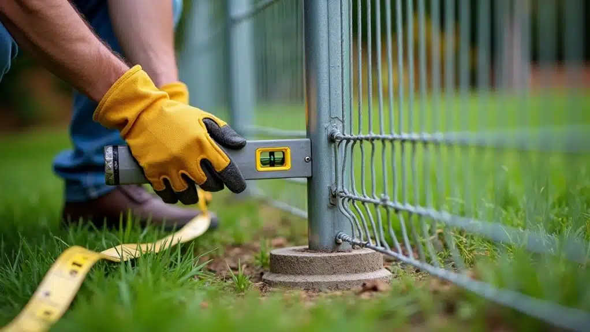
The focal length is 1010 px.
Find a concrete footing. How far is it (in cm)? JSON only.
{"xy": [324, 269], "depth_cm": 137.4}
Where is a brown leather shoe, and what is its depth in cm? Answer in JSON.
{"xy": [134, 205], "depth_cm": 174.5}
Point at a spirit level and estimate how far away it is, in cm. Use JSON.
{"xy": [244, 158], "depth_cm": 140.7}
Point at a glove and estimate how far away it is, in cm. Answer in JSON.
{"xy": [171, 139], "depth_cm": 136.4}
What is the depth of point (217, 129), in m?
1.383
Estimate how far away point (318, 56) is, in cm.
142.5
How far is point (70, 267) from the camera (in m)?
1.222
